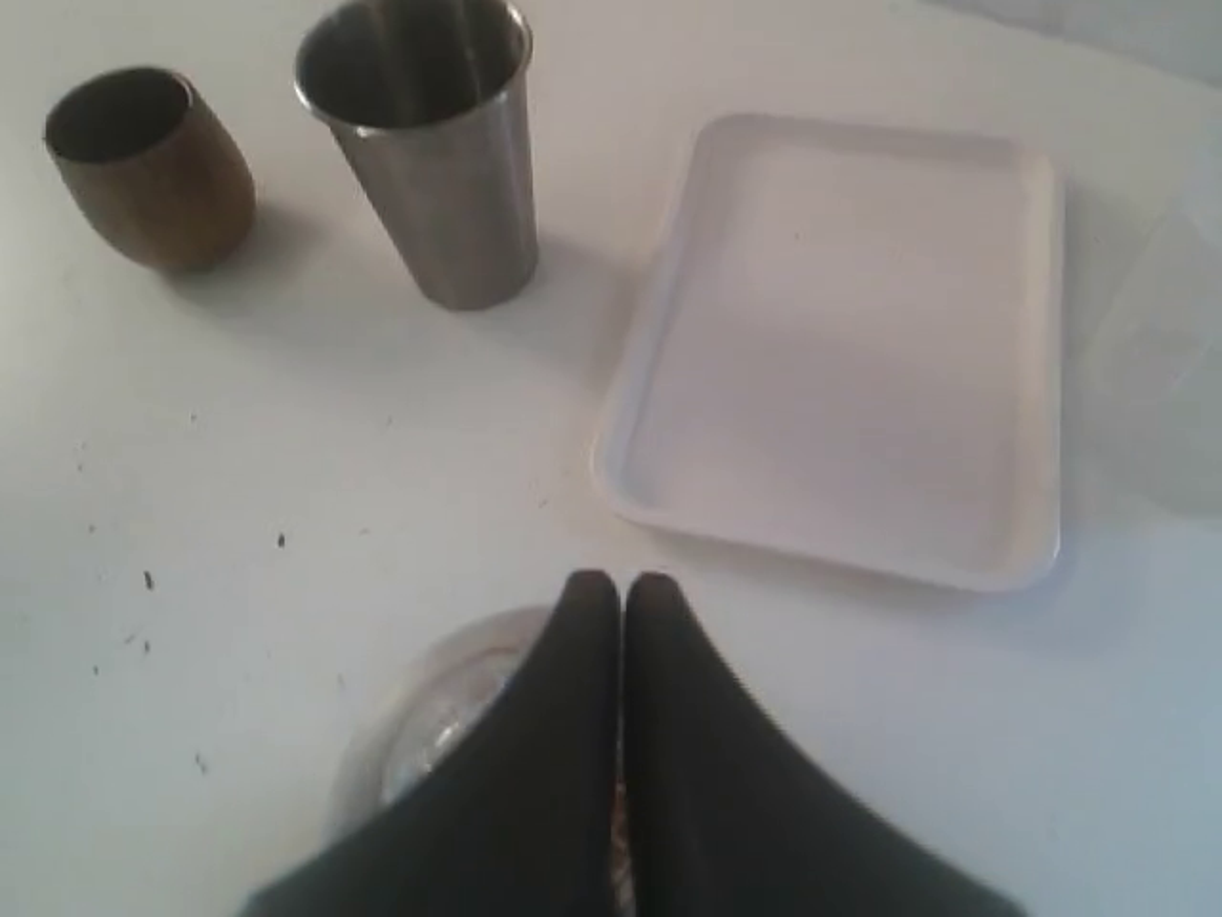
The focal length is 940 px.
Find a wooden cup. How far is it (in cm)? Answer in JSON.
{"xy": [155, 172], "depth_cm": 40.3}
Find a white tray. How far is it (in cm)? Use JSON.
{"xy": [837, 386], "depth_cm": 39.9}
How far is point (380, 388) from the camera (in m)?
0.42
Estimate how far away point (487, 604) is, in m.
0.36
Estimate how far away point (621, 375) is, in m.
0.41
